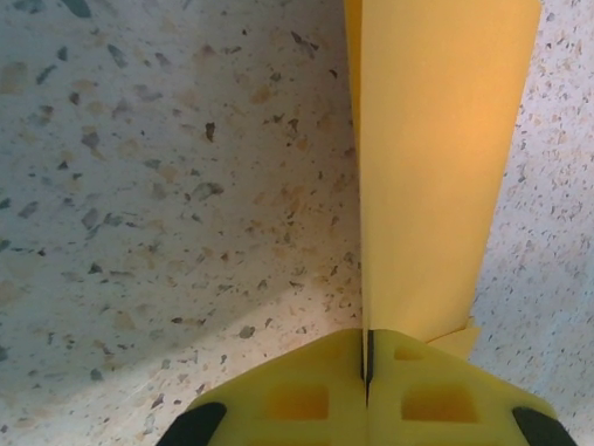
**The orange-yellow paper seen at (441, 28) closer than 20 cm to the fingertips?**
yes

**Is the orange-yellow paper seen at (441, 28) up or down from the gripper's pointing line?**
up

